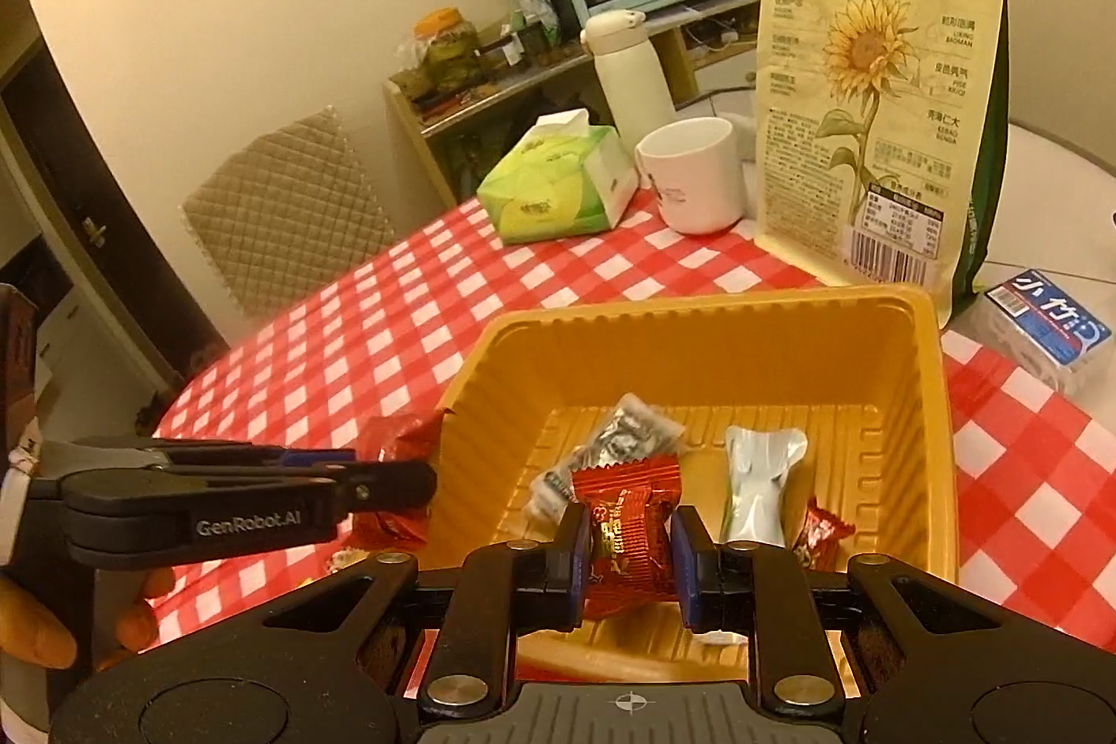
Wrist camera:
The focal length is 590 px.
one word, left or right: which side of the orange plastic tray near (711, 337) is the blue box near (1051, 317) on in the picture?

right

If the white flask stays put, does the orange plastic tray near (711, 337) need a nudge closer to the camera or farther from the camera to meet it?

farther

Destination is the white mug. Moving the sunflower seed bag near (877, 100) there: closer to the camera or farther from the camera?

farther

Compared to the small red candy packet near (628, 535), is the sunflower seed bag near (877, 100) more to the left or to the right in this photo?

right

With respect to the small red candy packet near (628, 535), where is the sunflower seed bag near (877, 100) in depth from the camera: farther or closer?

farther

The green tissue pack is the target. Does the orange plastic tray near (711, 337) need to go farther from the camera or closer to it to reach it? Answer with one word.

farther

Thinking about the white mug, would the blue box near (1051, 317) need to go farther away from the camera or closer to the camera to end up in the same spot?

farther

